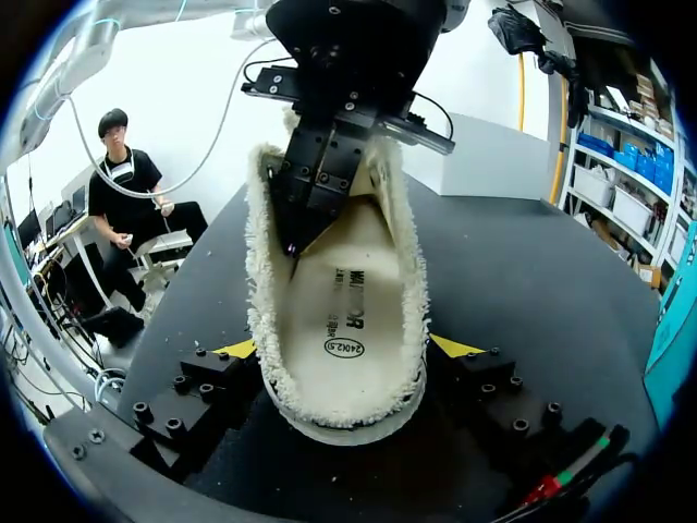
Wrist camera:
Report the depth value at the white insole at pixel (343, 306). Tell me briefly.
11.9 centimeters.
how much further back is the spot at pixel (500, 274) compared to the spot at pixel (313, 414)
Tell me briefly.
Looks like 11.2 centimeters.
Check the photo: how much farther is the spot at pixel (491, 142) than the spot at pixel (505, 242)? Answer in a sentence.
It's 7.6 centimeters deeper.
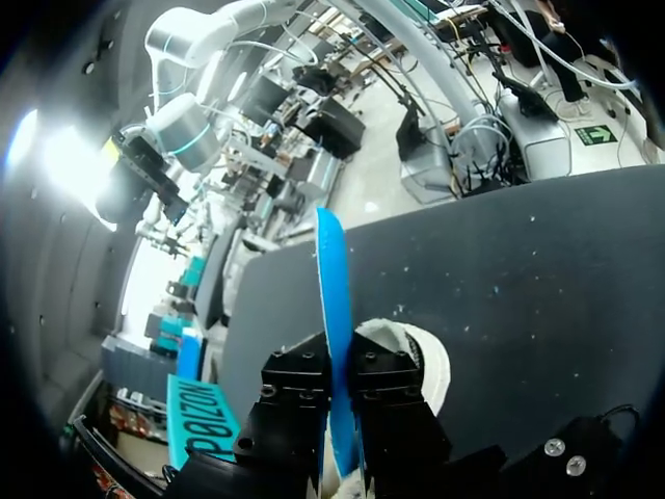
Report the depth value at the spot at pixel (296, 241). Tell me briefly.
214.5 centimeters.
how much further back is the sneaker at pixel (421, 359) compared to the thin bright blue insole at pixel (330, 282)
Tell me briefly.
Looks like 2.9 centimeters.
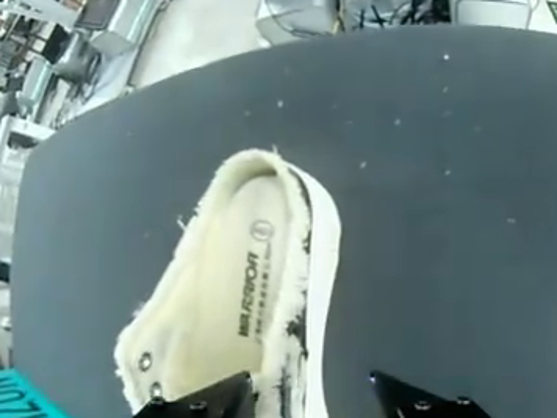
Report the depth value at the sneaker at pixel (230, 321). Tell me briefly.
18.7 centimeters.
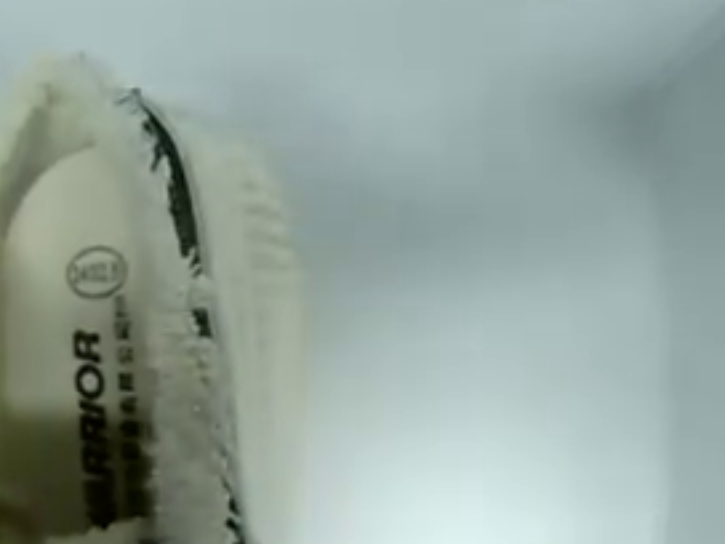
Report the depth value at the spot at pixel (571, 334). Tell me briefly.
23.7 centimeters.
